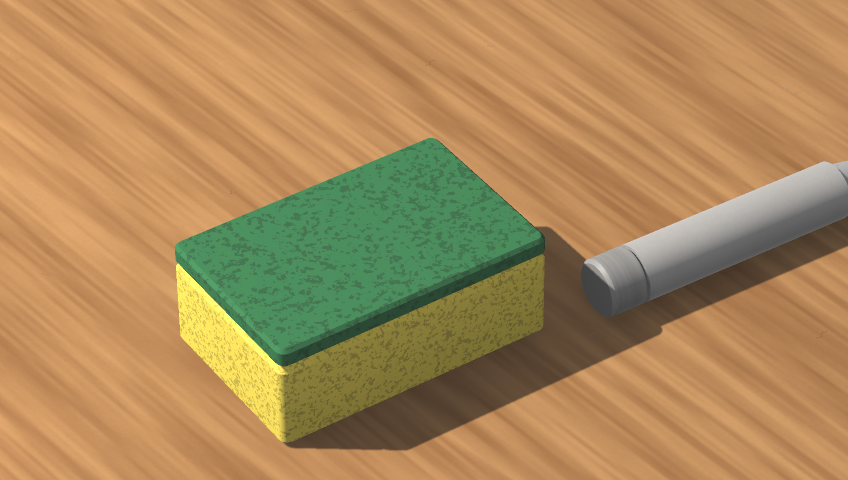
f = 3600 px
**How long is the sponge physically?**
At its longest, the sponge measures roughly 3.8 in.

**The sponge — how wide is it in reality?**
The breadth of the sponge is about 2.5 in.

